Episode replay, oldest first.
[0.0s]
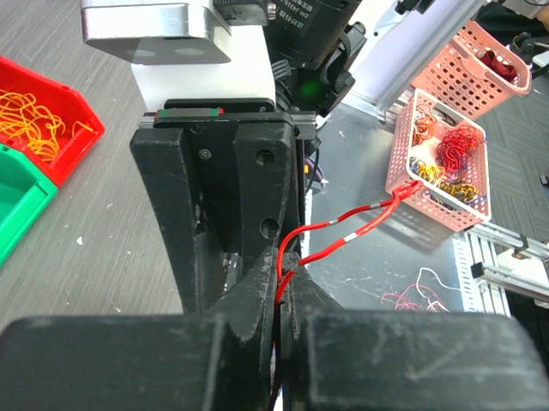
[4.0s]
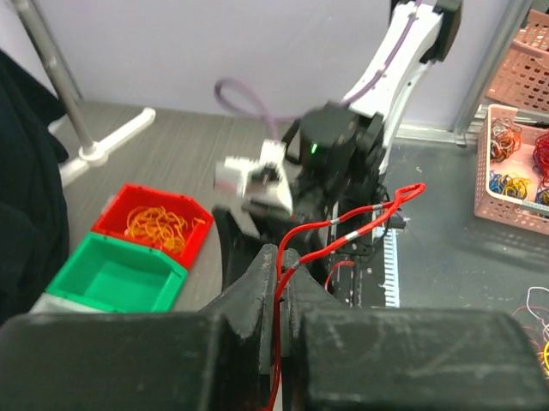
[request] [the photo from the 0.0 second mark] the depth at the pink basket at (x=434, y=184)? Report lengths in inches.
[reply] 29.5 inches
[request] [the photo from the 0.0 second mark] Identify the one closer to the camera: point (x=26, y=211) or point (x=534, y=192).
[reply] point (x=26, y=211)
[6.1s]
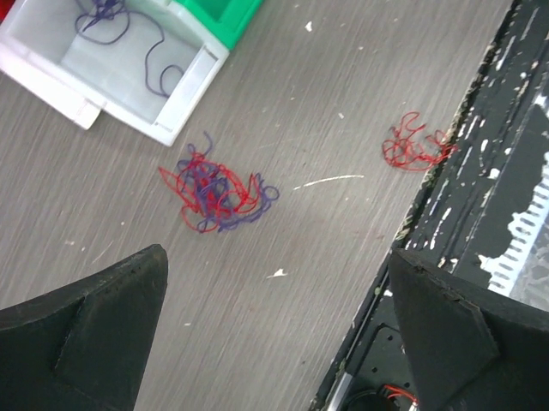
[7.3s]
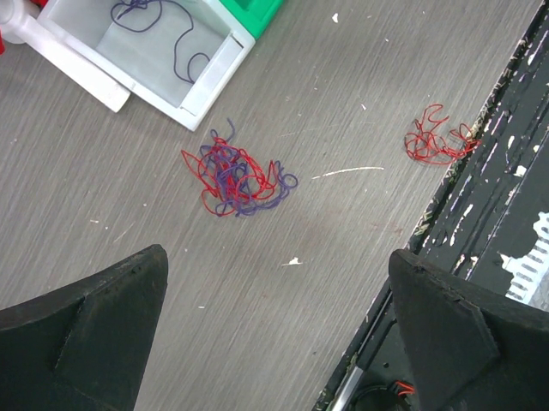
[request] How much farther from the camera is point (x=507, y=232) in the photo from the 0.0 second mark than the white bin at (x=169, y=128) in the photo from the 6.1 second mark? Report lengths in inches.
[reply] 17.7 inches
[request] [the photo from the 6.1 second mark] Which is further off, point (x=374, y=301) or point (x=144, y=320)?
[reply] point (x=374, y=301)
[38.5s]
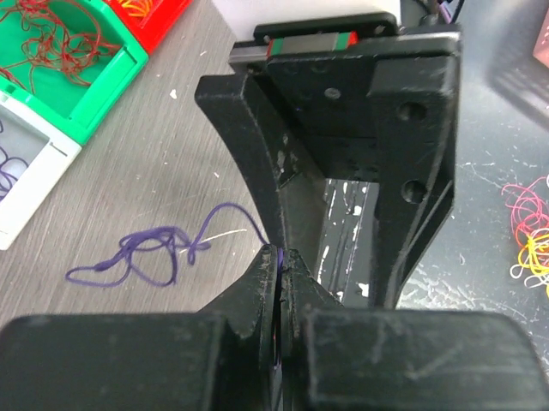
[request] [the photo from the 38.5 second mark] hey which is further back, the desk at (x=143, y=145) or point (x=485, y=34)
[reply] point (x=485, y=34)
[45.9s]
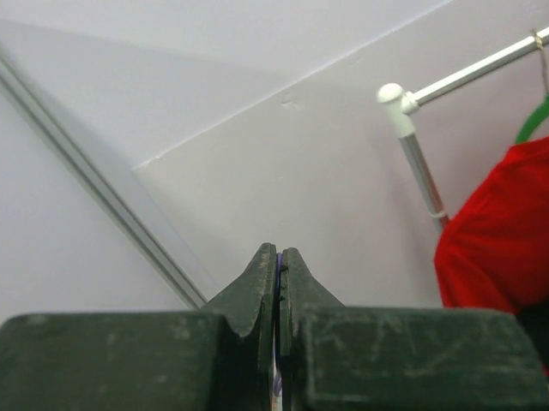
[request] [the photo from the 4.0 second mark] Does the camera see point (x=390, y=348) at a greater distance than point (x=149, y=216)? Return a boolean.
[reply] false
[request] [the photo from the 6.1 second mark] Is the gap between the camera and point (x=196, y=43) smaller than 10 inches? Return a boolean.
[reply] false
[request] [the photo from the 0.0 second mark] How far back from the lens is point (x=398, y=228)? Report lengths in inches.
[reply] 28.9 inches
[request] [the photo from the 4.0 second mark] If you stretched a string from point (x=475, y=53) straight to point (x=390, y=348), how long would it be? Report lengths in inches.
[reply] 35.5 inches
